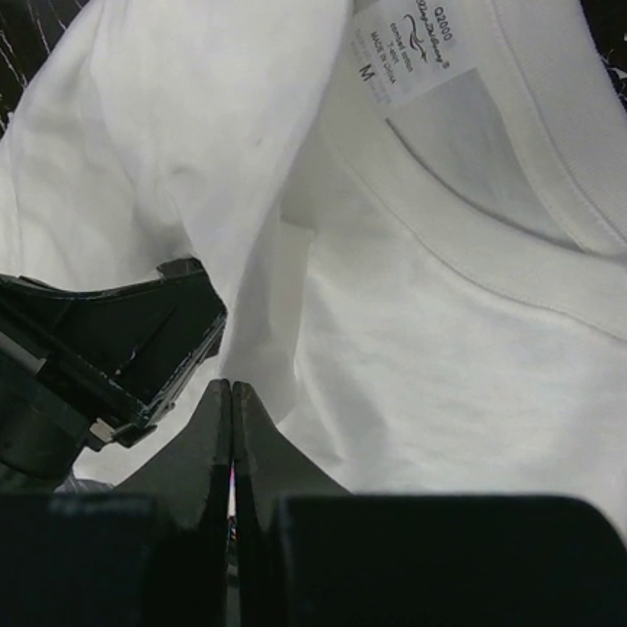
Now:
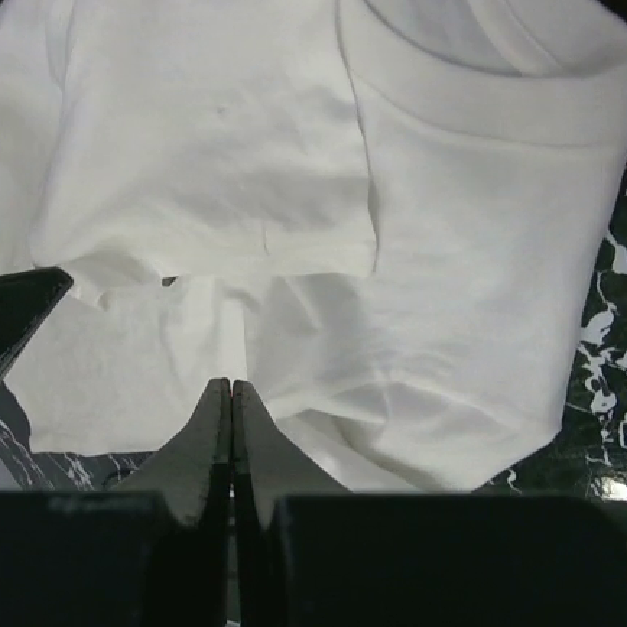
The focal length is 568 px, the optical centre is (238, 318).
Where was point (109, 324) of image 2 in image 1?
hidden
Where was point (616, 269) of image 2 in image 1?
out of view
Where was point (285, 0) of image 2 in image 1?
[309, 120]
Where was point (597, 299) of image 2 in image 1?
out of view
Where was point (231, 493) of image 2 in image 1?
on the gripper
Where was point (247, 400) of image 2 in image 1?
on the gripper
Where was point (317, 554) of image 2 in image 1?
on the gripper
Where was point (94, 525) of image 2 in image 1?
on the gripper
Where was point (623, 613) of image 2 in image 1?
on the gripper
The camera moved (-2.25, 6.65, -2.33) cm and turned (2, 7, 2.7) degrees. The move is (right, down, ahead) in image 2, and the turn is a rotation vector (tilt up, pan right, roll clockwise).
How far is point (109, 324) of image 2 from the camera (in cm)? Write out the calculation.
Match in image 1: hidden, so can't triangulate
Estimated depth ~ 45.8 cm
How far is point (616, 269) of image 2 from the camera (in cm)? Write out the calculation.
Match in image 1: out of view, so can't triangulate
Estimated depth ~ 21.1 cm
